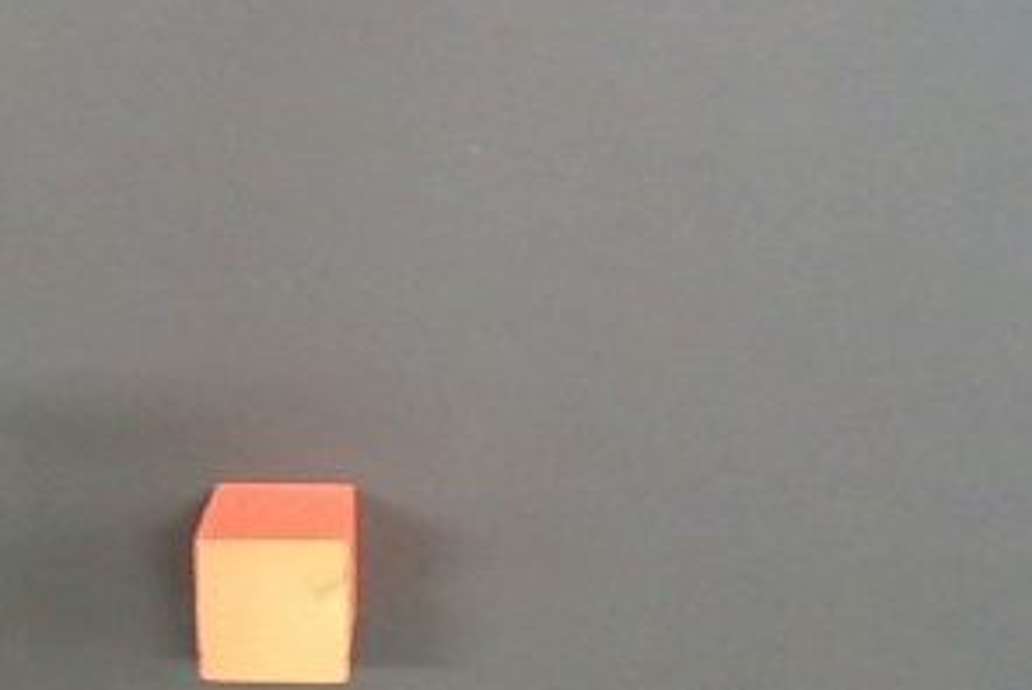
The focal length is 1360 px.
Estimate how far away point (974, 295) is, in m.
0.559
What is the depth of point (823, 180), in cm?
55.2
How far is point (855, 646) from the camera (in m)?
0.594
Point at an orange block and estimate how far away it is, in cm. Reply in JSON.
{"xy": [278, 544], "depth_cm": 54.0}
